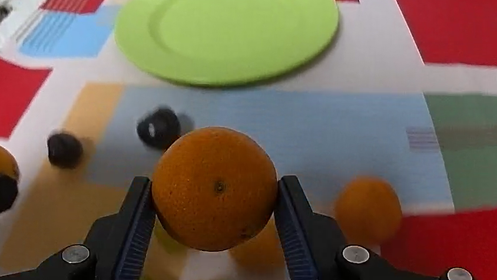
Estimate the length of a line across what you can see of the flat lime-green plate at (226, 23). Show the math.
Actual size ≈ 21.5 cm
Opposite edges: (114, 34), (339, 13)
Size in the image = √((339 − 114)² + (34 − 13)²) = 226 px
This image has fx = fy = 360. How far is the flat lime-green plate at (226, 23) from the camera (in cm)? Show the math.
Depth = focal length × actual size ÷ size in the image = 360 × 21.5 ÷ 226 = 34.2 cm
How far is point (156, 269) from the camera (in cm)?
18.7
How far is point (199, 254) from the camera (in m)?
0.19
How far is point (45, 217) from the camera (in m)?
0.22
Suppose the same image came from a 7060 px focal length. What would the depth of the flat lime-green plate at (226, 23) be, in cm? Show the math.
Depth = focal length × actual size ÷ size in the image = 7060 × 21.5 ÷ 226 = 671.6 cm
